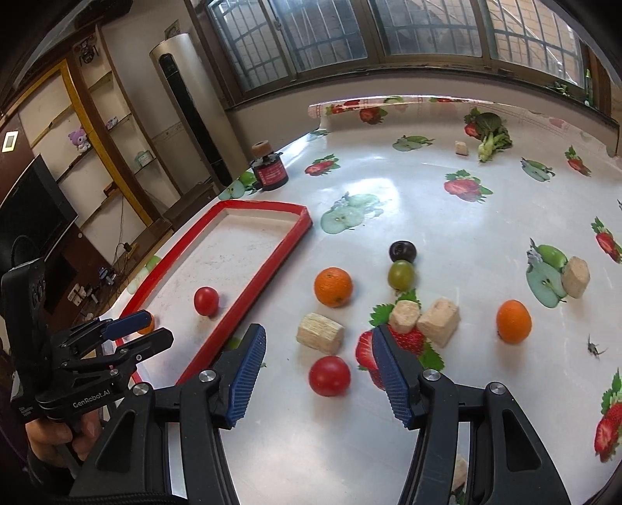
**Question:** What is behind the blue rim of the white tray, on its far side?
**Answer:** The tray's rim is red, not blue.

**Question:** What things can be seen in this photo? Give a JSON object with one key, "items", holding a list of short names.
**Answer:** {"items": ["gripper", "red-rimmed white tray", "small round red fruits", "small orange fruits", "round green fruit", "dark round fruit", "pale beige chunks", "leafy green vegetable", "small dark bottle", "tablecloth with fruit prints", "window", "shelves", "hand"]}

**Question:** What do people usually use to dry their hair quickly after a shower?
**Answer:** A hair dryer

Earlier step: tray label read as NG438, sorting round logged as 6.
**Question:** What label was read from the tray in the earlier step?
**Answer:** NG438

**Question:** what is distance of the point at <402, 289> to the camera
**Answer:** 20.5 cm

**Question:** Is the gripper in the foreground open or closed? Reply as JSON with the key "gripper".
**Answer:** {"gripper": "open"}

